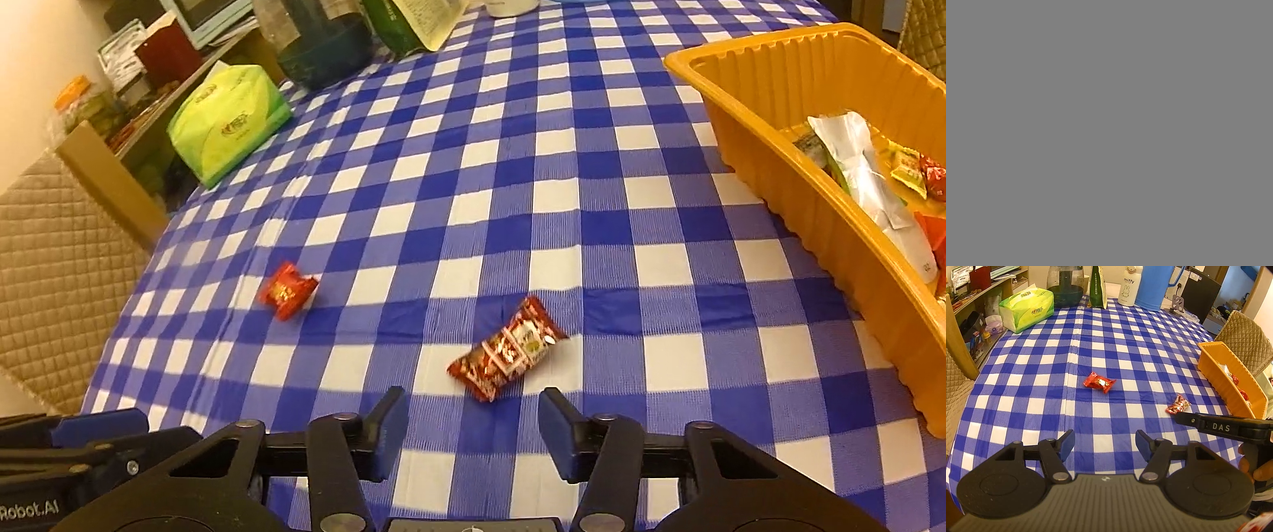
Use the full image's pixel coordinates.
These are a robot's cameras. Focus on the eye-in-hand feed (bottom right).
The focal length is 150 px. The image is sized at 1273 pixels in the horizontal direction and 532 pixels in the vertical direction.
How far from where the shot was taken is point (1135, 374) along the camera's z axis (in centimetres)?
30.6

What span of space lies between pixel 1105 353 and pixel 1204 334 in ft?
1.759

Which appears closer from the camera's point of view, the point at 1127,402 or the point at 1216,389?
the point at 1127,402

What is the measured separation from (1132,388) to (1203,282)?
3.624 feet

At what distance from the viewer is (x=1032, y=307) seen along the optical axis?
0.315 m

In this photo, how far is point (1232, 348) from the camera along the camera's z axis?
0.718 metres

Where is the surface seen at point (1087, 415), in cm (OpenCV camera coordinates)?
(-2.8, 3.2, 23.5)

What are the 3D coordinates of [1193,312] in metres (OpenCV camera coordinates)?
(0.671, -0.639, 0.898)

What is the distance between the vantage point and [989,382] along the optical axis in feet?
0.775

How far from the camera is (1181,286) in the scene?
2.597 feet

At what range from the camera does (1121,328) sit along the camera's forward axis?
408mm

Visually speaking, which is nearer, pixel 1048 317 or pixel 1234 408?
pixel 1234 408

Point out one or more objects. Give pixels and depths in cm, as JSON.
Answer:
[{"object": "green tissue pack", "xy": [1027, 310], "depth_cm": 30.5}, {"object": "blue-and-white checked table", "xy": [1044, 372], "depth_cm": 27.0}, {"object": "red foil candy", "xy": [1099, 383], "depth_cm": 25.5}]

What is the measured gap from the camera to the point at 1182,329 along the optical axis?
505 millimetres

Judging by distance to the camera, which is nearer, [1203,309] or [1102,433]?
[1102,433]

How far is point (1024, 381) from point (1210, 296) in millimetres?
1300

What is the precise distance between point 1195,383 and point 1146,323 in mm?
259

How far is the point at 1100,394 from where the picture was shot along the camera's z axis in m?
0.263
